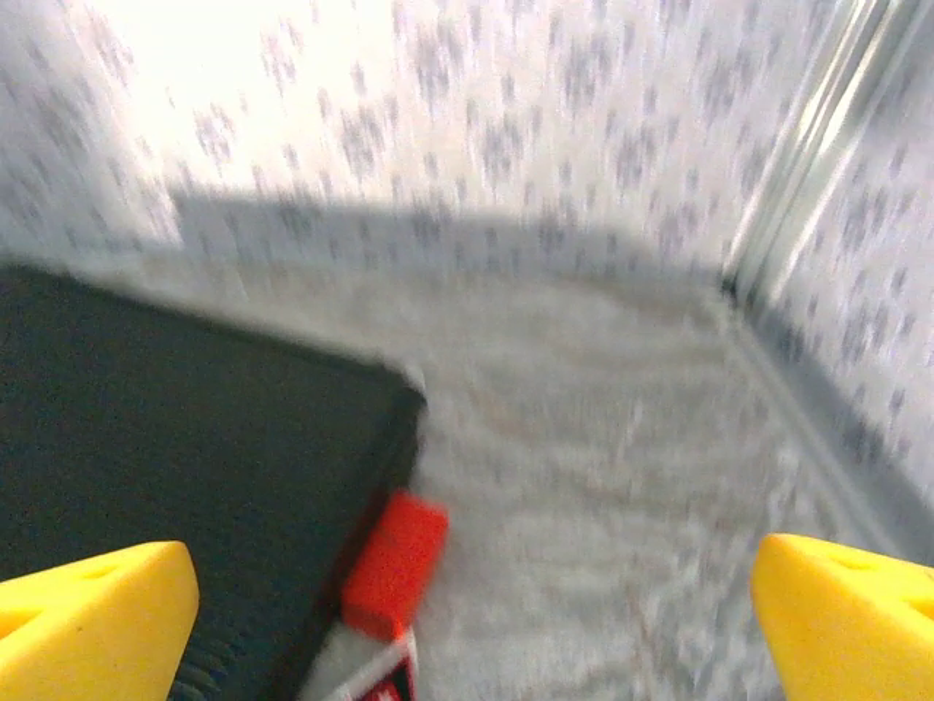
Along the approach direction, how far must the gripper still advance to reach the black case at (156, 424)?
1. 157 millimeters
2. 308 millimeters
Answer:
1.
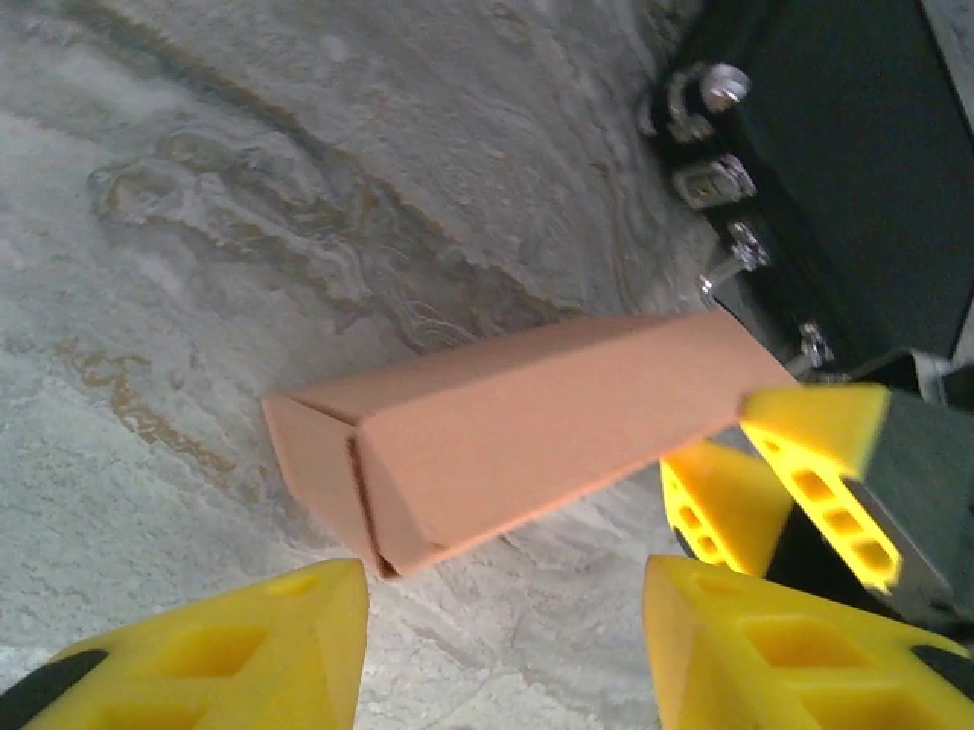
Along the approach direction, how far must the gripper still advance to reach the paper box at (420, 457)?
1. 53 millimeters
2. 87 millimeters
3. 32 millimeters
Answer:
1.
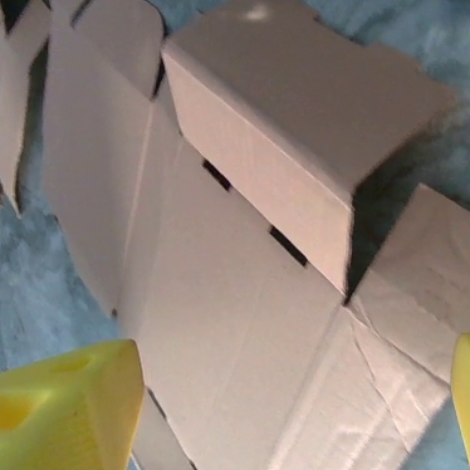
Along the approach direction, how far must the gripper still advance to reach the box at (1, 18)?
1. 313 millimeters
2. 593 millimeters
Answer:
1.
